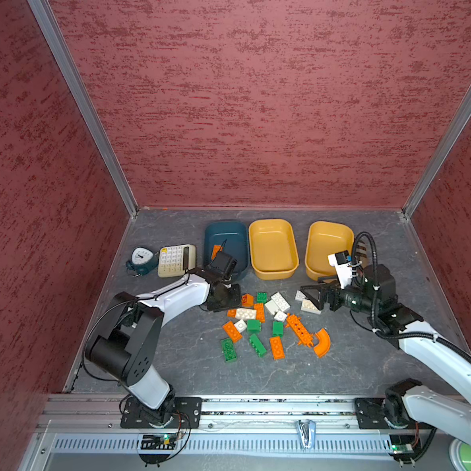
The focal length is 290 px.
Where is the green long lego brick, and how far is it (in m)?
(258, 345), 0.850 m
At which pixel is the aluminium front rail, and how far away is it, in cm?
(72, 411), 76.0 cm
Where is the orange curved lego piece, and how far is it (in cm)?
(322, 347), 86.1 cm
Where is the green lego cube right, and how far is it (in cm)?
(277, 328), 87.4 cm
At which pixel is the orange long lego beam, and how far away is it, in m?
(294, 323), 0.904 m
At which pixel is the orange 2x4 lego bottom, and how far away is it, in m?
(277, 351), 0.852 m
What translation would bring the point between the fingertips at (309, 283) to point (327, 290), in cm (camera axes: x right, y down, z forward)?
2.7, 0.3, -9.2
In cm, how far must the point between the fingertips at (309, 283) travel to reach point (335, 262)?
11.0
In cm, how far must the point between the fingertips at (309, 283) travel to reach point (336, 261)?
11.6
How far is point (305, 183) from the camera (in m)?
1.175
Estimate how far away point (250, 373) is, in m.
0.820
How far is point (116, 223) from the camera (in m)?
1.156
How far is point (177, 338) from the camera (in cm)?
89.0
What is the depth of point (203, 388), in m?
0.793
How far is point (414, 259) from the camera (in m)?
1.095
